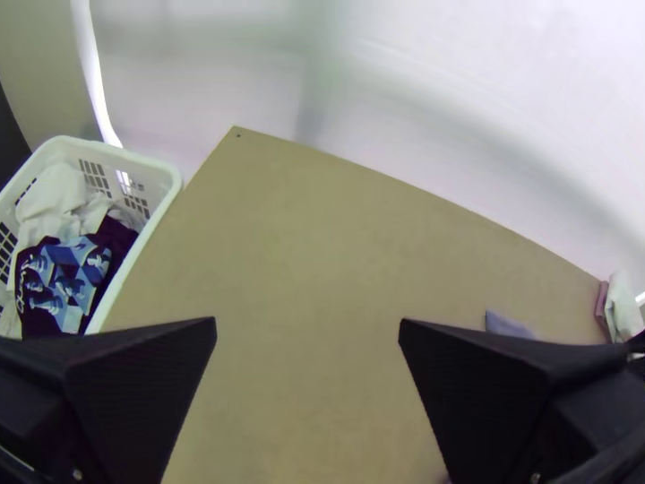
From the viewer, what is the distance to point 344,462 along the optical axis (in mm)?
292

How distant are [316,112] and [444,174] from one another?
0.29 m

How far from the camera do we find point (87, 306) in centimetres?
38.6

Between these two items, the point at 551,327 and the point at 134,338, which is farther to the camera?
the point at 551,327

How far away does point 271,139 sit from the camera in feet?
1.79

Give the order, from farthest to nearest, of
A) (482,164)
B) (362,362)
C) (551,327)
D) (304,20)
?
(482,164)
(551,327)
(304,20)
(362,362)

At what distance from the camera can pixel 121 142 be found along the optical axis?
0.71 meters

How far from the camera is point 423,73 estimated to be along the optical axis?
1.458 ft

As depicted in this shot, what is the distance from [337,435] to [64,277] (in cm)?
48.0

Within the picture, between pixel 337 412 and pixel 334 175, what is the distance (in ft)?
1.23

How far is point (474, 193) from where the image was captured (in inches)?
24.25

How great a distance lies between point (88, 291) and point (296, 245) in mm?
350

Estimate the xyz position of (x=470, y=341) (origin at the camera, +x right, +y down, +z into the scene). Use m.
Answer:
(0.037, 0.025, 0.069)

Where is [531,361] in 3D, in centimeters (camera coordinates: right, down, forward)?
(4.2, 2.3, 4.8)

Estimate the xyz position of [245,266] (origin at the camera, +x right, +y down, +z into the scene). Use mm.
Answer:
(-103, 33, 401)

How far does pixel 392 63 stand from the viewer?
44.4 cm

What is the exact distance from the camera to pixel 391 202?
0.52 metres

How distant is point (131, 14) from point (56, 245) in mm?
462

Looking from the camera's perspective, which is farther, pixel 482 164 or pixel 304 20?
pixel 482 164

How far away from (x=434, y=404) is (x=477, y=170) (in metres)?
0.60

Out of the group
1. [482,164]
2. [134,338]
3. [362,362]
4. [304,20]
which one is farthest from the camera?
[482,164]

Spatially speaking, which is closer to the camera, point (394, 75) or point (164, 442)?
point (164, 442)

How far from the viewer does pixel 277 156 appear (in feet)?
1.72
